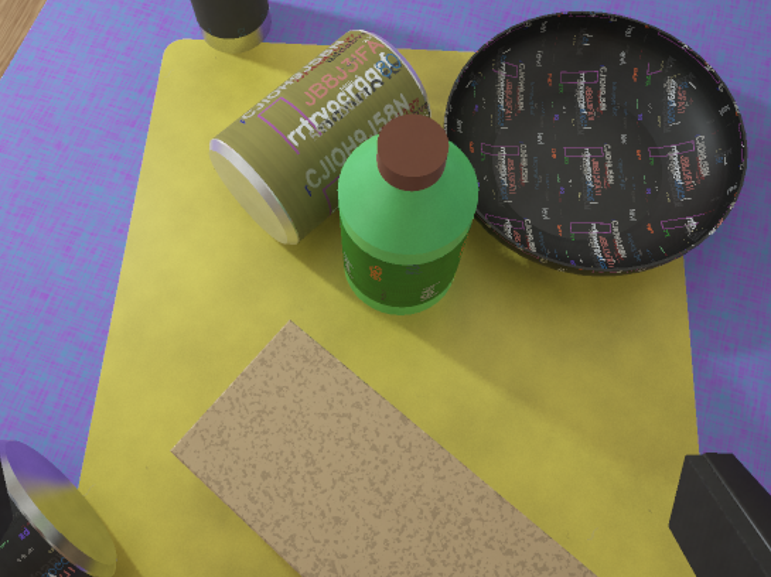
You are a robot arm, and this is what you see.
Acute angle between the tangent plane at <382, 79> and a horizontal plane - 21°
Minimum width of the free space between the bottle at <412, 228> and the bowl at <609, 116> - 7 mm
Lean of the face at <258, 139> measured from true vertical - 83°
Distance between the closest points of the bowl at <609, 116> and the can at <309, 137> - 8 mm
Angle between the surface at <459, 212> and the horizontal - 53°
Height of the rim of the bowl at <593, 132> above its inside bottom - 35 mm
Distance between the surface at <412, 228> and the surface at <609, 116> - 199 mm
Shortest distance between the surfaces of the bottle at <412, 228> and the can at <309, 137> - 6 mm
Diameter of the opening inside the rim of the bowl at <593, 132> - 162 mm
